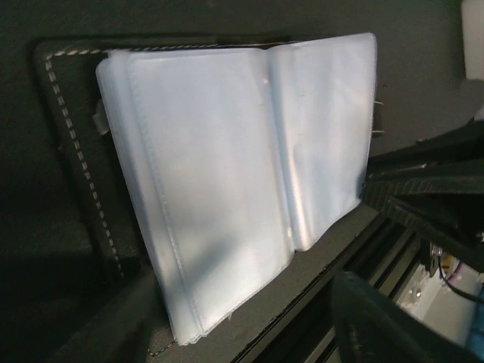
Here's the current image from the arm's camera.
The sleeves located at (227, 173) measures 95mm across.
